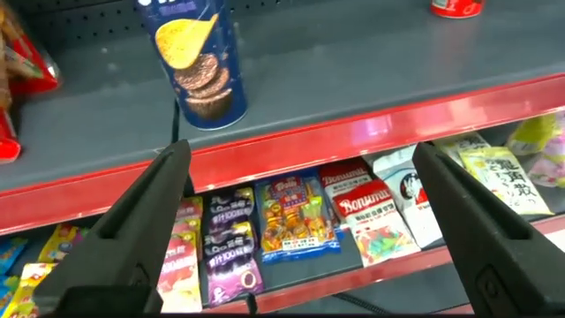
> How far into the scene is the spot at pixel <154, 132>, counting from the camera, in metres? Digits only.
0.287
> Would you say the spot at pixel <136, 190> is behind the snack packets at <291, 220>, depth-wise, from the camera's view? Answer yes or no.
No
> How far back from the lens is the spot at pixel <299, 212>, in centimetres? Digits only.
65.0
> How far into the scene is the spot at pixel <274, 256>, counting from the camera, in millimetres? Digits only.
596
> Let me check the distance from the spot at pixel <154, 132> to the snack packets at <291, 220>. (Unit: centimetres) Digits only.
41.3
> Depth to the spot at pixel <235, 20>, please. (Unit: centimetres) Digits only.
46.5
